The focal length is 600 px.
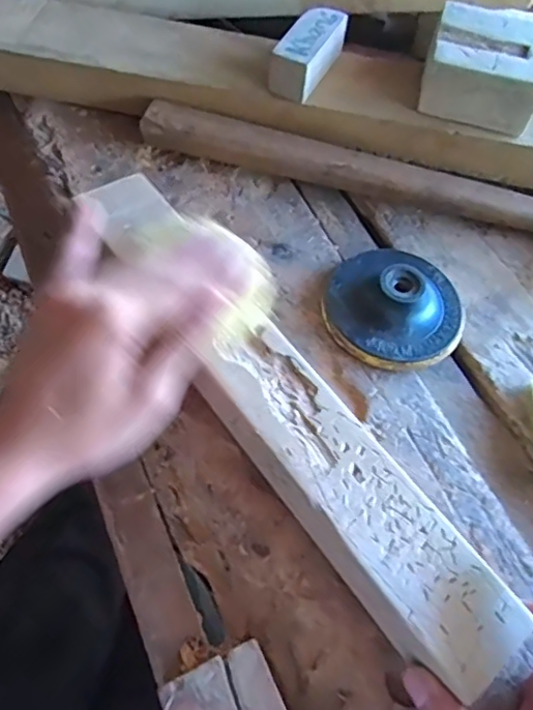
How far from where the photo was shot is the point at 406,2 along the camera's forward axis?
45.9 cm

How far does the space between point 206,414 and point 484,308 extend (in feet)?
0.673

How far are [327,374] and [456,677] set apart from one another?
6.84 inches

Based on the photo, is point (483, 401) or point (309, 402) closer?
point (309, 402)

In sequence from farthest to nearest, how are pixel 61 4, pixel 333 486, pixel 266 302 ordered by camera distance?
1. pixel 61 4
2. pixel 266 302
3. pixel 333 486

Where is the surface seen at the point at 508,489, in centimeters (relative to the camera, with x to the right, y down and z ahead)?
(14.0, 7.8, 34.9)

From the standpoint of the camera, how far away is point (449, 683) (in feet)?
0.868

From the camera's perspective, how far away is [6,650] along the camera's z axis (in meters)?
0.469

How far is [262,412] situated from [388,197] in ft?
0.673

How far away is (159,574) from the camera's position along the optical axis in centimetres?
32.5

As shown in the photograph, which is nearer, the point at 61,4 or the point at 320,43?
the point at 320,43

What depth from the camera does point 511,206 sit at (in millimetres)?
425

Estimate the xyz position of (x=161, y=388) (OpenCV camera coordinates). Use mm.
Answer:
(-52, 17, 295)

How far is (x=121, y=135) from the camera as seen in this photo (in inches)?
17.87

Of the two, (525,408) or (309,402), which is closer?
(309,402)

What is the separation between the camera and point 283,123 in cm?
43.4

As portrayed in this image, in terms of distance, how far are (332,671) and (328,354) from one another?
0.176 meters

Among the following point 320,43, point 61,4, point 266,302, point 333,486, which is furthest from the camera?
point 61,4

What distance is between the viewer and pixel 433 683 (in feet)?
0.885

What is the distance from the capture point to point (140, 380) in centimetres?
29.2

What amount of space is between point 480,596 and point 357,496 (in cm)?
7.1

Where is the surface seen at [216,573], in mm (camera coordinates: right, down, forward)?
(-27, 117, 321)
